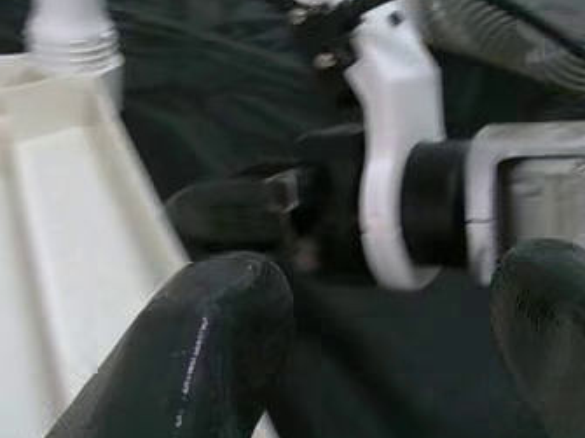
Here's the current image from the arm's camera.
What's the spatial distance between the spot at pixel column 210, row 334 and the spot at pixel column 564, row 267 (m)?
Answer:
It's about 0.042 meters.
For this image, determine the depth of the spot at pixel column 210, row 334. (in m)
Answer:
Roughly 0.073 meters from the viewpoint.
Please identify which of the spot at pixel column 564, row 267 and the spot at pixel column 102, row 260 is nearest the camera.
Answer:
The spot at pixel column 564, row 267, I think.
Say which is more distant from the camera: the spot at pixel column 53, row 79 or the spot at pixel column 374, row 65.
Answer:
The spot at pixel column 53, row 79 is deeper.
What is the distance between the camera and the spot at pixel column 156, row 342 (m)?
Answer:
Somewhere near 0.072 meters.
Estimate the camera's range to the spot at pixel column 339, row 79. (in m)
Answer:
Around 0.261 meters.
Please give distance of the spot at pixel column 102, row 260 from the spot at pixel column 374, row 65. (in m)
Answer:
Around 0.148 meters.
